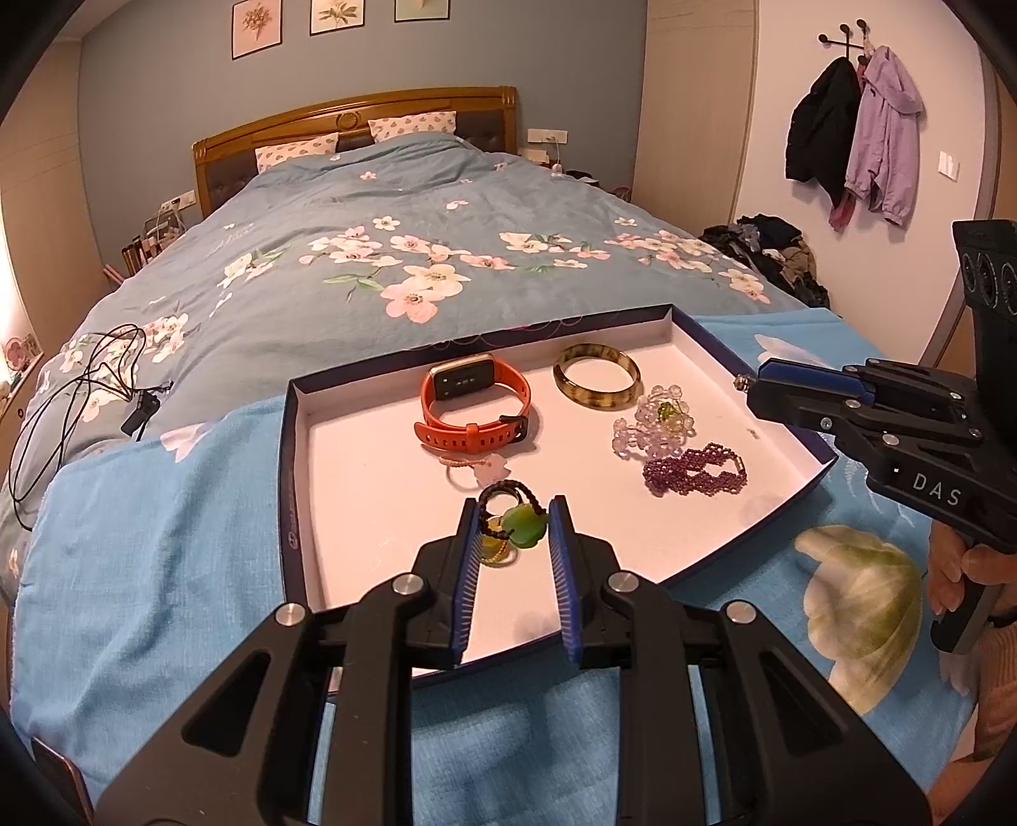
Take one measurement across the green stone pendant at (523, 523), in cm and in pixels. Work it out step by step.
Actual size: about 1.4 cm
Endpoints: (509, 509), (540, 539)
Size in pixels = sqrt((540 - 509)^2 + (539 - 509)^2) = 43 px
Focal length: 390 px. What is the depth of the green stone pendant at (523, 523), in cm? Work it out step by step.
Distance = focal length * actual size / size in pixels = 390 * 1.4 / 43 = 12.7 cm
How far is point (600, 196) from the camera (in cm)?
107.4
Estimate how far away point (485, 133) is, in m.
1.695
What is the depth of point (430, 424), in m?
0.213
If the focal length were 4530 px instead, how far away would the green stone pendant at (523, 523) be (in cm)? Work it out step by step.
Distance = focal length * actual size / size in pixels = 4530 * 1.4 / 43 = 147.5 cm
